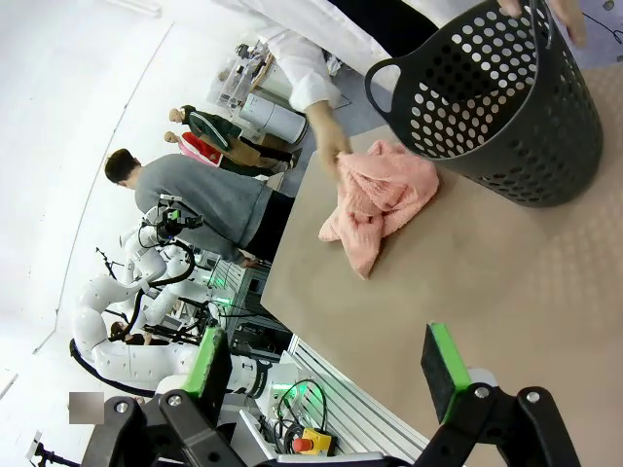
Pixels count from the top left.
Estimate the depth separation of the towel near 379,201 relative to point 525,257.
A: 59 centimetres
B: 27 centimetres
B
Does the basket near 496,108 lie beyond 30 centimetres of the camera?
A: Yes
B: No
A
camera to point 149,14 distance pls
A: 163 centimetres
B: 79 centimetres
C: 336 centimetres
C
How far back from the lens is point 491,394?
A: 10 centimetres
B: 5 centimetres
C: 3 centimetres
A
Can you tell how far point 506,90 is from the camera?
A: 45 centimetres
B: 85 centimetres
A
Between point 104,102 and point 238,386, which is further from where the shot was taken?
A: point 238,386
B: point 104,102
B
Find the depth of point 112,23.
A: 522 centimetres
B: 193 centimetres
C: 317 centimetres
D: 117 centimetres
C
